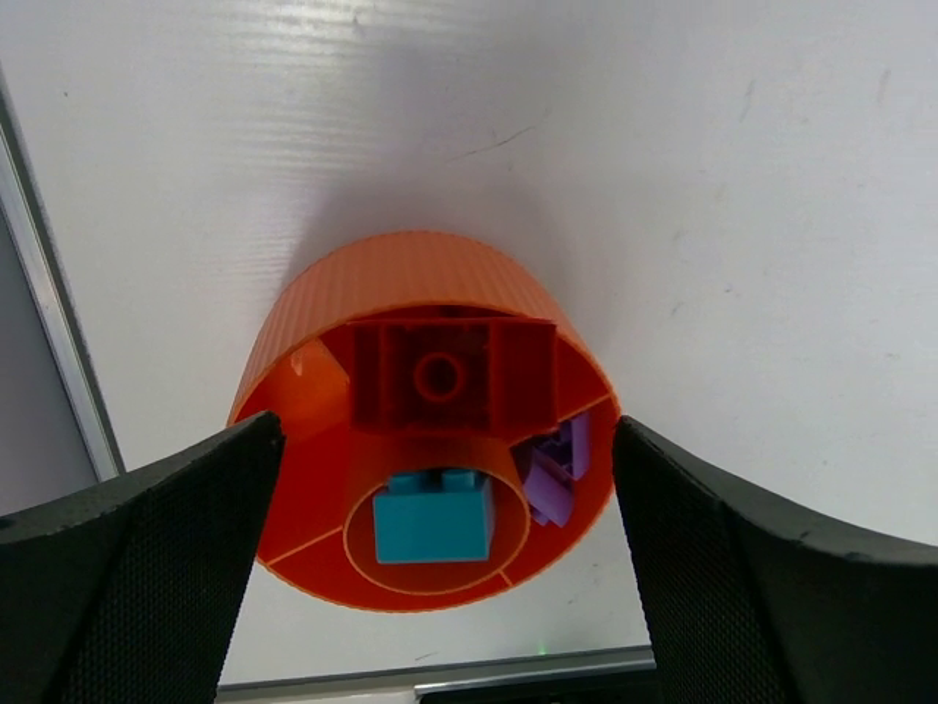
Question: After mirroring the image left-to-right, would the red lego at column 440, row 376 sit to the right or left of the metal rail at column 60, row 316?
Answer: left

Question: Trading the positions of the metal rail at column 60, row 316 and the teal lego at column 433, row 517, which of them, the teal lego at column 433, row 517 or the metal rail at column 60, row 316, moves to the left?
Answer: the teal lego

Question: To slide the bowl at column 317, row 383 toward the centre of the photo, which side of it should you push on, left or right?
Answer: left

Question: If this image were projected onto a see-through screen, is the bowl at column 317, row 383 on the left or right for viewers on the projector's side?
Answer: left

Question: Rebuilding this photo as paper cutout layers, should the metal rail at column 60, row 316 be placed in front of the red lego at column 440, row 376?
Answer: no

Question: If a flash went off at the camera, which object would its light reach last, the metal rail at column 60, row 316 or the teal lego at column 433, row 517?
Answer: the metal rail

